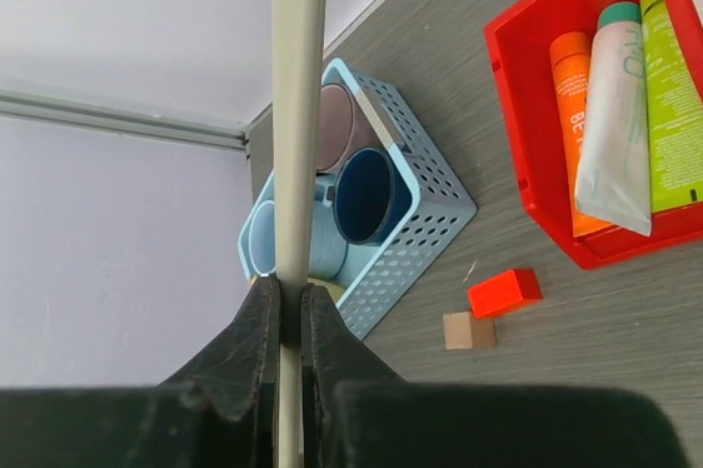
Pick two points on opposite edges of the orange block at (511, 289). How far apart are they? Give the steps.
Actual size ≈ 5.6 cm
Edge pixels: (471, 307), (537, 279)
Size in the image = √((537 − 471)² + (307 − 279)²) = 72 px
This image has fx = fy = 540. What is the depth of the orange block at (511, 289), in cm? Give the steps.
Distance from the camera = focal length × actual size / size in the image = 540 × 5.6 / 72 = 42.0 cm
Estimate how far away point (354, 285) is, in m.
0.498
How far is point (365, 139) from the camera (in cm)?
51.3
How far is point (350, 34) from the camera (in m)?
0.680
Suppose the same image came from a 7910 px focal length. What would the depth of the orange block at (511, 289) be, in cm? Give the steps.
Distance from the camera = focal length × actual size / size in the image = 7910 × 5.6 / 72 = 615.2 cm
